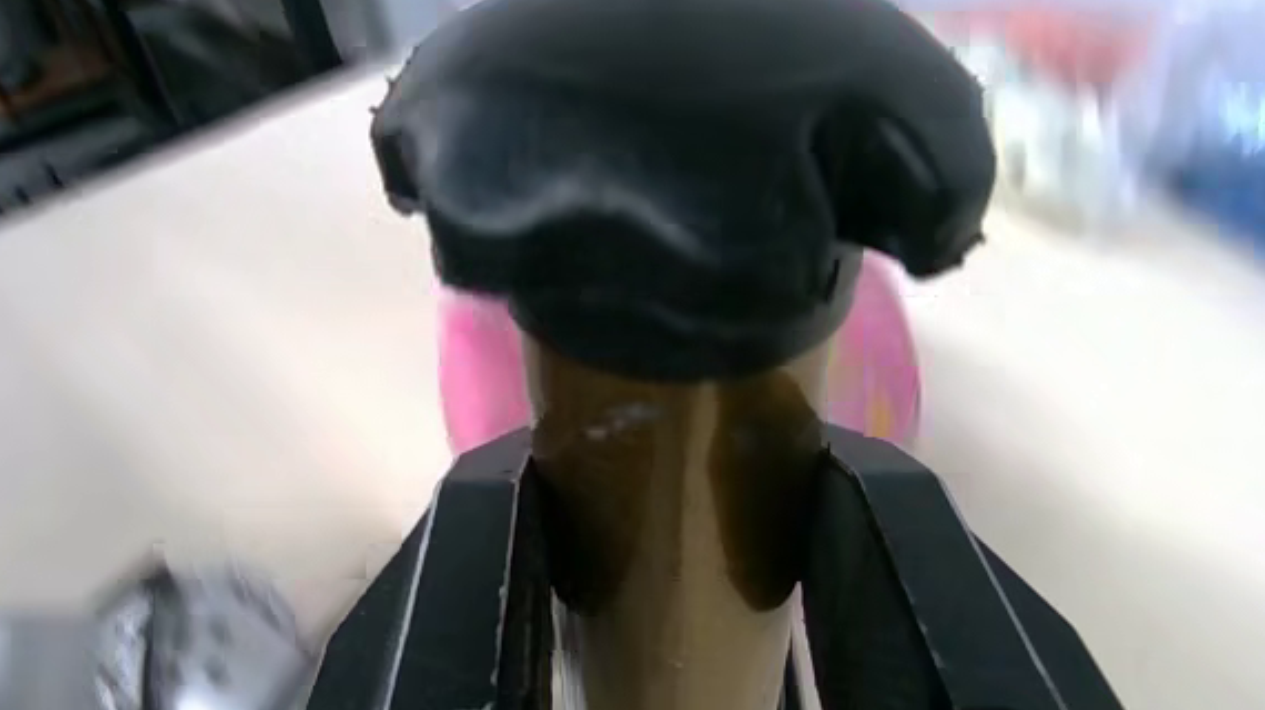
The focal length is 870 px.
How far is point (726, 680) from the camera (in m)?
0.092
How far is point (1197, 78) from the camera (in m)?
0.482
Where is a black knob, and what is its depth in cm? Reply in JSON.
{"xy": [651, 147], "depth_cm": 5.8}
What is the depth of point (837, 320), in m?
0.069
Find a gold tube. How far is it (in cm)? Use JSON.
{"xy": [675, 480], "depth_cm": 7.3}
